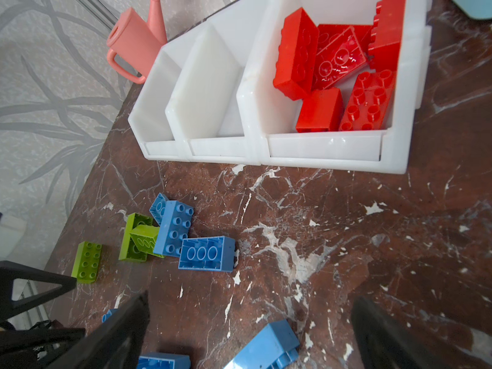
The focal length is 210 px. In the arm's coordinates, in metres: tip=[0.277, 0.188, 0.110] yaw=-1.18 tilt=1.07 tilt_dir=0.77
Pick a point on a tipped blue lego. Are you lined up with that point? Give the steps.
Tipped blue lego: at (266, 347)
Where the gripper would land if it went straight down: (314, 303)
Gap right in the picture ≈ -0.030 m
Gap up in the picture ≈ -0.025 m
Picture right, in the arm's axes = (cos(yaw), sin(yaw)) = (cos(-1.18), sin(-1.18)) = (0.381, -0.925)
Picture up, in the arm's axes = (-sin(yaw), cos(yaw)) = (0.925, 0.381)
Move = gap right × picture right + gap up × picture up = -0.030 × (0.381, -0.925) + (-0.025) × (0.925, 0.381) = (-0.035, 0.018) m
New position = tip + move = (0.277, 0.188) + (-0.035, 0.018) = (0.242, 0.206) m
Distance to move = √((-0.035)² + 0.018²) = 0.039 m
Lined up (within 0.02 m)? 0.039 ≥ 0.02, so no
